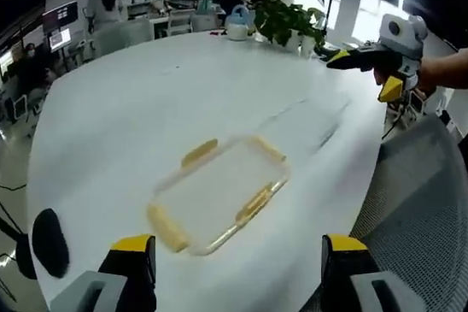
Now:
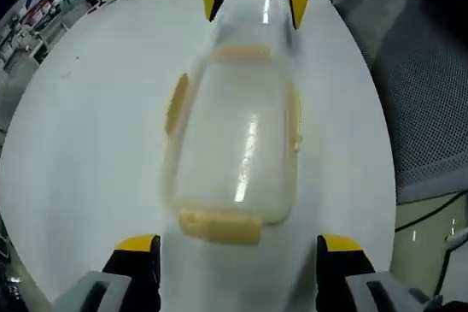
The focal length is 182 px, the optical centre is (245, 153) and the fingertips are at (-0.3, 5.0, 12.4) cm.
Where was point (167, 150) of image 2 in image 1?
[172, 175]
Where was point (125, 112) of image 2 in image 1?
[170, 133]
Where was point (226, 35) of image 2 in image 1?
[267, 130]
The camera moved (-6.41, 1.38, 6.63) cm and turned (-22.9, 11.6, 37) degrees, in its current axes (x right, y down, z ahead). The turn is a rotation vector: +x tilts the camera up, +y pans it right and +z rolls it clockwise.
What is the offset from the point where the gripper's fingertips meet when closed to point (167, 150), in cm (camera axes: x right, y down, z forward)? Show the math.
Match in image 1: (172, 175)
Lens distortion: small
Corrected for the turn = (172, 175) rotated by (22.9, -11.6, -37) degrees = (137, 161)
Shift in x = 137 - 167 = -30 px
Pixels from centre = 137 - 245 = -108 px
Depth = (focal length × move right - pixels from centre × move ahead) / shift = (182 × (-6.41) - (-108) × 6.63) / (-30) = (-1166.62 - (-716.04)) / (-30) = -450.58 / (-30) = 15.0 cm
Right of the camera ≈ -6.9 cm
Down from the camera ≈ -0.3 cm
From the fingertips = (right, down, depth) - fingertips = (-6.9, -0.3, 15.0) - (-0.3, 5.0, 12.4) = (-6.6, -5.3, 2.6) cm
Between the fingers? no
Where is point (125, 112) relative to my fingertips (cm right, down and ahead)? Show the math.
Match in image 1: (170, 133)
Lens distortion: too large to triangulate
Depth by eye ≈ 17.5 cm
Right of the camera ≈ -14.1 cm
Down from the camera ≈ -4.8 cm
From the fingertips = (right, down, depth) - fingertips = (-14.1, -4.8, 17.5) - (-0.3, 5.0, 12.4) = (-13.8, -9.8, 5.1) cm
Between the fingers? no
